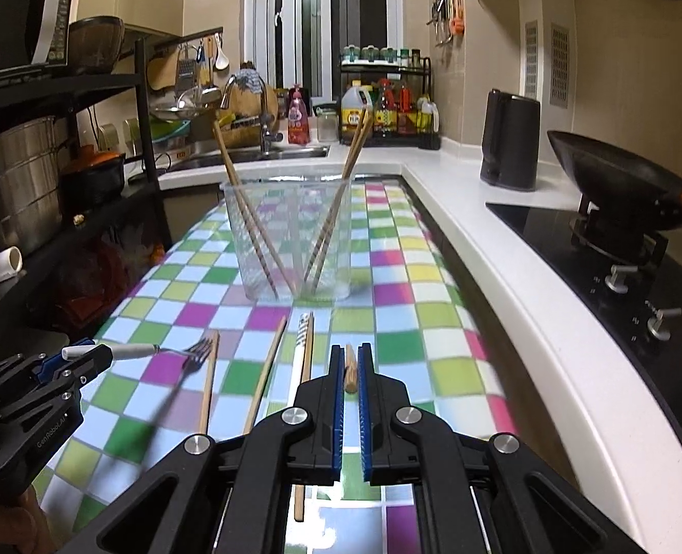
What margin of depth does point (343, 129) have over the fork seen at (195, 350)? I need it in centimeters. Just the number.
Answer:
89.2
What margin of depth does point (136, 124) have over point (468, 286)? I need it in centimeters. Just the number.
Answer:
66.8
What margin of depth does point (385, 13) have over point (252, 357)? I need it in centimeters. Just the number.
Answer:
80.8
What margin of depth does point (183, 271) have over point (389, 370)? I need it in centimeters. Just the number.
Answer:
16.7
